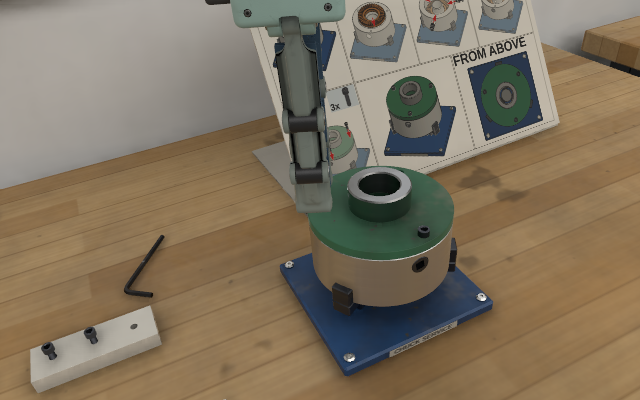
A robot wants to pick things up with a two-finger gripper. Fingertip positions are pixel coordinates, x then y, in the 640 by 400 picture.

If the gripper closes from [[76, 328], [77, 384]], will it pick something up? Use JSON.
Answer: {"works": true}

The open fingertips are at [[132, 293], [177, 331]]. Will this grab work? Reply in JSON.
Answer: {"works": false, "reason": "slips"}

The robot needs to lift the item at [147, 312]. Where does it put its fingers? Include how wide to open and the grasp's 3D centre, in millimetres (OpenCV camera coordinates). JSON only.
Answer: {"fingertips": [[69, 328], [107, 376]], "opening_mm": 81, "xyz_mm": [-215, 140, 476]}

